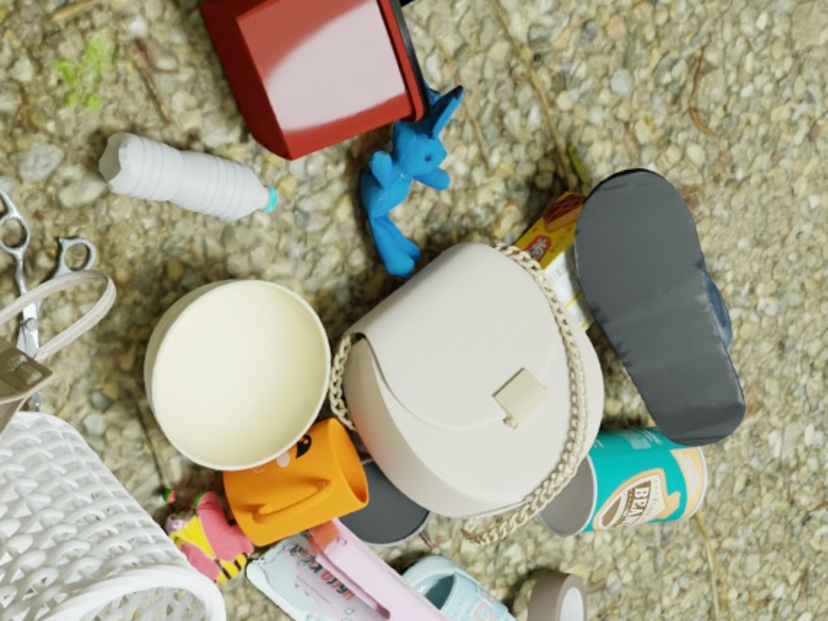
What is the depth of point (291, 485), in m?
1.035
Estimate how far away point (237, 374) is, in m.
1.003
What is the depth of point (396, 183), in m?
1.038
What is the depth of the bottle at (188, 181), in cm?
99.2
